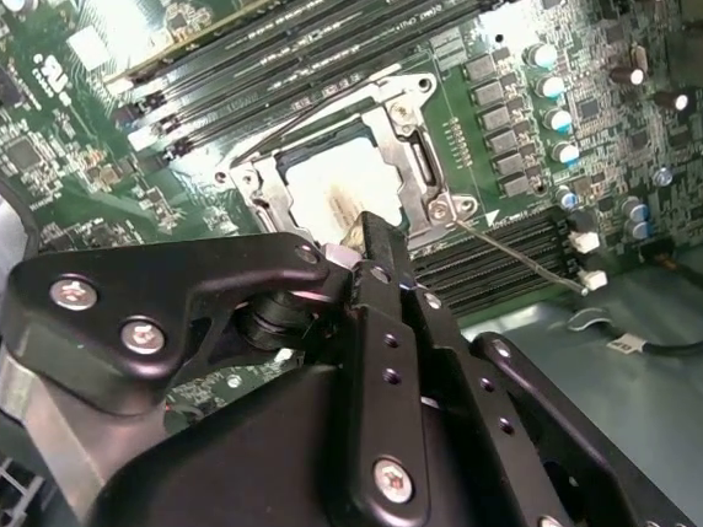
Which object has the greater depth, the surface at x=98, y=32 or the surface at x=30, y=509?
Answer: The surface at x=30, y=509 lies farther out.
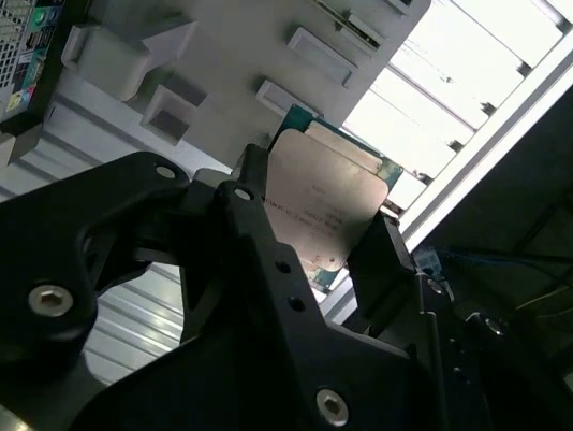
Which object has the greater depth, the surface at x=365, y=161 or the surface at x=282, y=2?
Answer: The surface at x=282, y=2 lies farther out.
